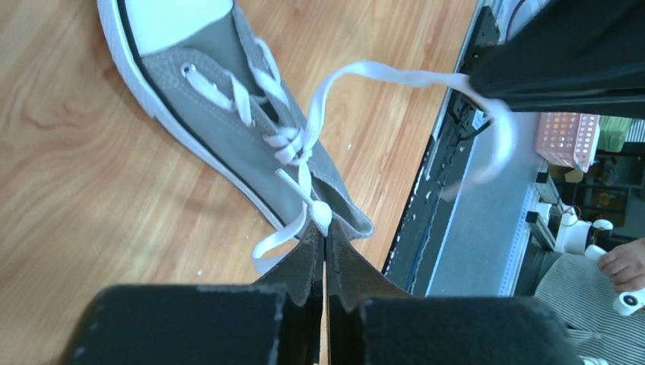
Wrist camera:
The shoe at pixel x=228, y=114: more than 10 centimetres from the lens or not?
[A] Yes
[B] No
[A]
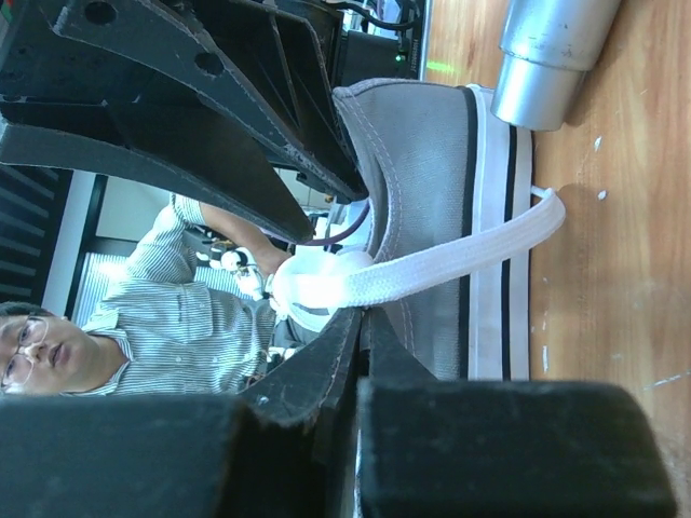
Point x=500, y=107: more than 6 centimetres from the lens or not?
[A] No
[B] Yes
[B]
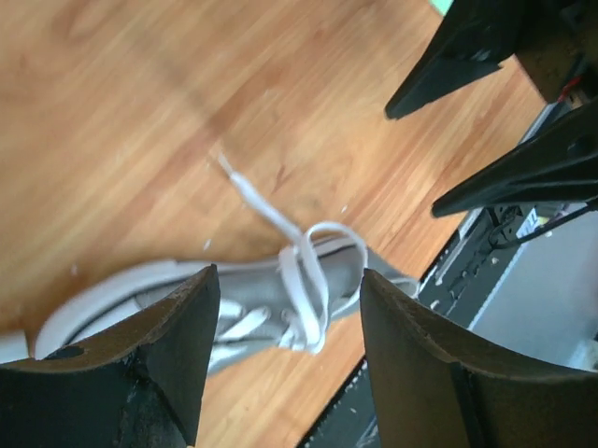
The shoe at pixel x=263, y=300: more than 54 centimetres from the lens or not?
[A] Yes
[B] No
[B]
